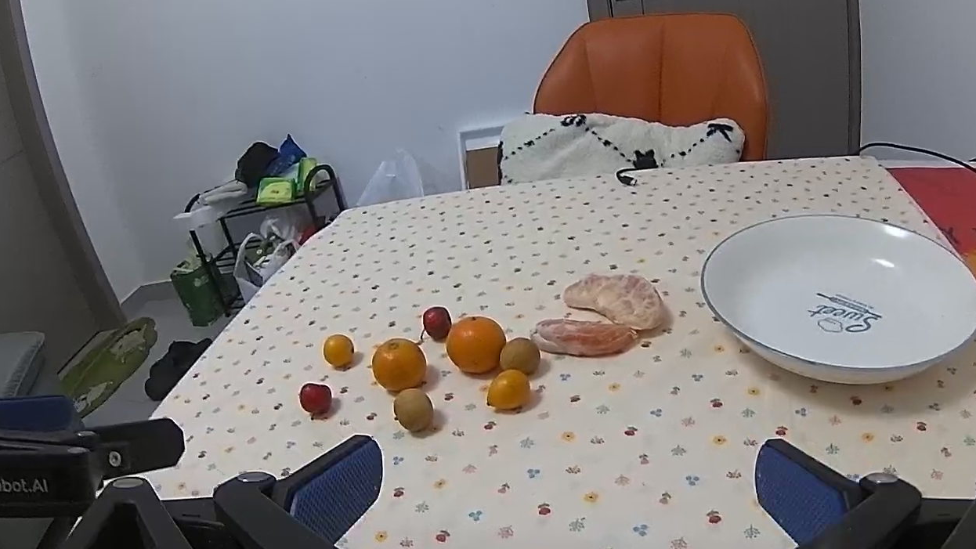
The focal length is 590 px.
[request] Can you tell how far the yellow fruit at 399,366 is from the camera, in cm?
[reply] 39.4 cm
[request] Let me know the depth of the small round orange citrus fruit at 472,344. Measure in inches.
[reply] 15.8 in
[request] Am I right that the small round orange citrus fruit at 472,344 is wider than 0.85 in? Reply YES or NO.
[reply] YES
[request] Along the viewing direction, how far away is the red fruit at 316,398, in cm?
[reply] 38.9 cm
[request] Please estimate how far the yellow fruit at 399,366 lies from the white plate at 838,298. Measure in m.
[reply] 0.329 m
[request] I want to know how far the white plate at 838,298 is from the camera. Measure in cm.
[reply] 41.5 cm
